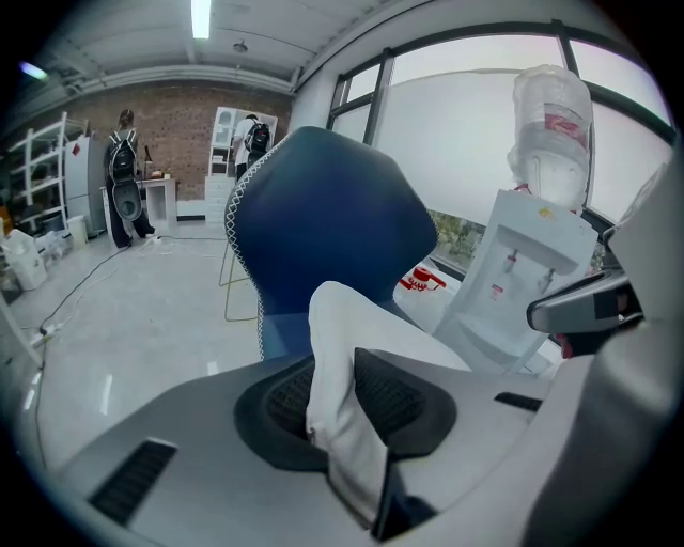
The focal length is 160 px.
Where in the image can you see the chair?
(330, 214)
